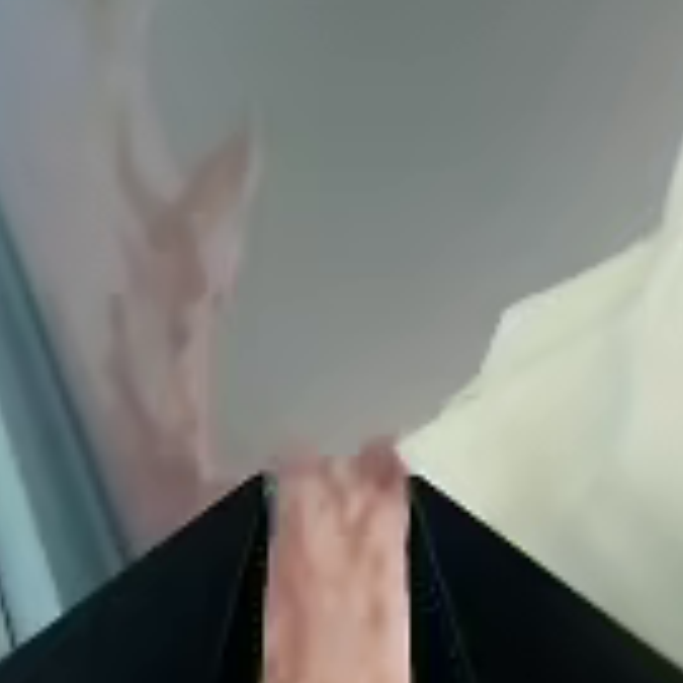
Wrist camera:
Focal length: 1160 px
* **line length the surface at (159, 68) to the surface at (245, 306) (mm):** 167
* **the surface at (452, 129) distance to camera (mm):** 391
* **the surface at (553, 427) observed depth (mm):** 314
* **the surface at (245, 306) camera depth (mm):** 471
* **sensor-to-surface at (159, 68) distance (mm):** 574
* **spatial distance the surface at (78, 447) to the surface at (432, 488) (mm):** 401
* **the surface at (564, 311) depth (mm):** 322
